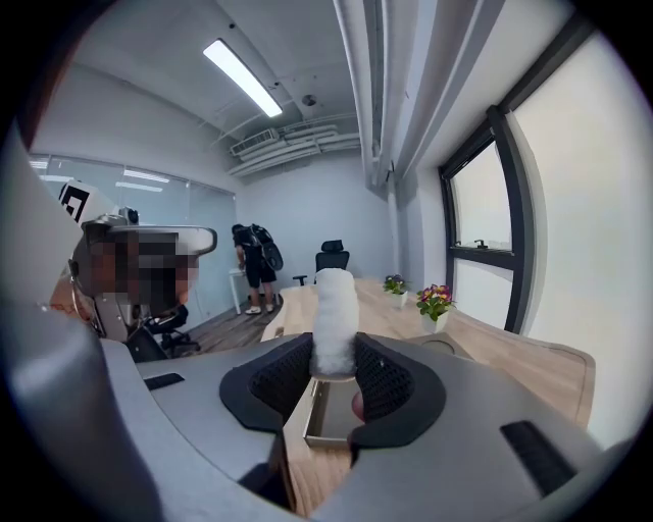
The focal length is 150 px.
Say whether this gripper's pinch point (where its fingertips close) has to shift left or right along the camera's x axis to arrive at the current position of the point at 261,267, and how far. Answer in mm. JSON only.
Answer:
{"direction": "left", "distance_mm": 1088}

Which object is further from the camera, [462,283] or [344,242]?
[344,242]

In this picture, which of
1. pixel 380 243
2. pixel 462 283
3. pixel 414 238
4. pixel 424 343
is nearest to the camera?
pixel 424 343

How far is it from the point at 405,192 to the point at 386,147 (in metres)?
0.790

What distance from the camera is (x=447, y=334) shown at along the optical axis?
0.325 meters

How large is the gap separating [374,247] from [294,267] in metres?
1.551

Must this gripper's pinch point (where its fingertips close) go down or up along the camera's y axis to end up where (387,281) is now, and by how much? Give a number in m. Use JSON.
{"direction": "down", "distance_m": 0.048}

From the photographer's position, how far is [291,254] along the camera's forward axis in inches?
114.64

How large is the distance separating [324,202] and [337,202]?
0.223m

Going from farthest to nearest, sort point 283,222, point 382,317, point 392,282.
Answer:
point 283,222 → point 392,282 → point 382,317

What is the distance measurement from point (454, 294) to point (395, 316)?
50.25 inches

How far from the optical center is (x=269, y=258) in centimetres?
212.8

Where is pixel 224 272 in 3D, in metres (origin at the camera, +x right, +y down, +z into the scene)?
(-2.053, 0.253, 2.605)

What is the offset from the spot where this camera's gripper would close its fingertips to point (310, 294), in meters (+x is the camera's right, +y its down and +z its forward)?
(-0.133, 0.174, 0.882)

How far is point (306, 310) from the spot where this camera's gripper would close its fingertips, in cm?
66.0

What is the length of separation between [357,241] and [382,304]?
6.523 ft

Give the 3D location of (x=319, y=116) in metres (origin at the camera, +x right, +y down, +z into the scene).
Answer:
(-0.202, -2.344, 1.989)

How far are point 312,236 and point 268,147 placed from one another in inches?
68.67

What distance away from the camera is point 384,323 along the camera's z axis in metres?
0.531

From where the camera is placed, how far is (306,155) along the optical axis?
239.3 cm

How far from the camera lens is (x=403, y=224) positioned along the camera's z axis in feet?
6.856

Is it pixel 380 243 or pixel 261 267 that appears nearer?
pixel 261 267

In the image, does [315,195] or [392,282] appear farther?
[315,195]

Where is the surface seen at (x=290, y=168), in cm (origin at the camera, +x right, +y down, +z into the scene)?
(-82.4, -179.1, 272.7)

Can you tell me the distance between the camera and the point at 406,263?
2123 mm

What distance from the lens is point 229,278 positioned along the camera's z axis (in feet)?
8.823

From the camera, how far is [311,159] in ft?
8.555
